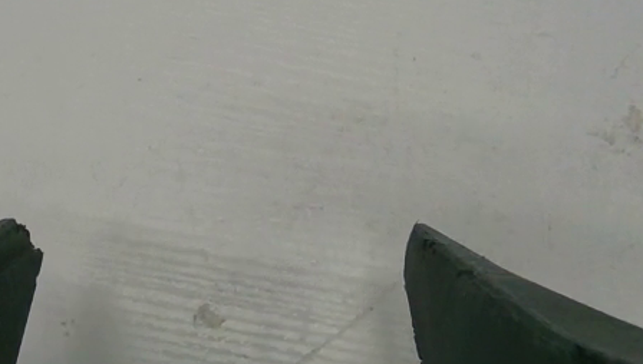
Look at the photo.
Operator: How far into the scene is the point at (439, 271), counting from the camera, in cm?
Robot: The camera is 12.8 centimeters from the point at (439, 271).
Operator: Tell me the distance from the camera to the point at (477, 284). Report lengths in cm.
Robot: Roughly 10.8 centimeters from the viewpoint.
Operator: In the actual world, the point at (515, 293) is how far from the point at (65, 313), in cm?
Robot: Close to 12.9 centimeters.
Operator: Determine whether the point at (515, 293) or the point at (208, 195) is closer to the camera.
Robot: The point at (515, 293), by the look of it.
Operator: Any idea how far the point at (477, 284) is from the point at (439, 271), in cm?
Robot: It comes to 2.0 centimeters.
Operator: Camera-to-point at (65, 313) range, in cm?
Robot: It's 17.5 centimeters away.
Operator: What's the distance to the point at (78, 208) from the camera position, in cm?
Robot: Somewhere near 18.6 centimeters.
